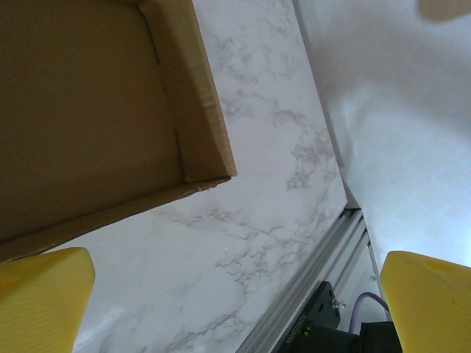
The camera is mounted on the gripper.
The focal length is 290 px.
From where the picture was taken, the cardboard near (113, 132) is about 20.9 cm away.
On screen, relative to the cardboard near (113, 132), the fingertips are lower.
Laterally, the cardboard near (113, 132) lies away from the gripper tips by 9.1 cm left.
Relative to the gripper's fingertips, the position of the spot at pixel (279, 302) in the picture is lower.
